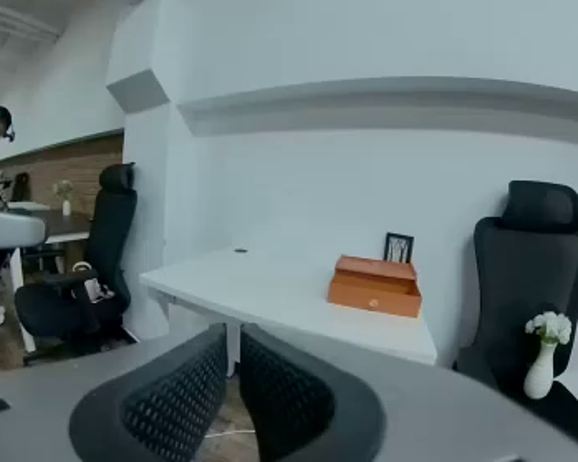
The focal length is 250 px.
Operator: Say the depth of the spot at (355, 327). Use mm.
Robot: about 734mm
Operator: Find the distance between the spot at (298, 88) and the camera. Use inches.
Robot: about 48.7in
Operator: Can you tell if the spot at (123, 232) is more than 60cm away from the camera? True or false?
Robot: true
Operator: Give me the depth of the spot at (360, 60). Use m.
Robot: about 1.072m
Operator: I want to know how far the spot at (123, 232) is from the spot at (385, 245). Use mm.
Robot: about 1536mm
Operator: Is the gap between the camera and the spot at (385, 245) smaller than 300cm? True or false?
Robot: true
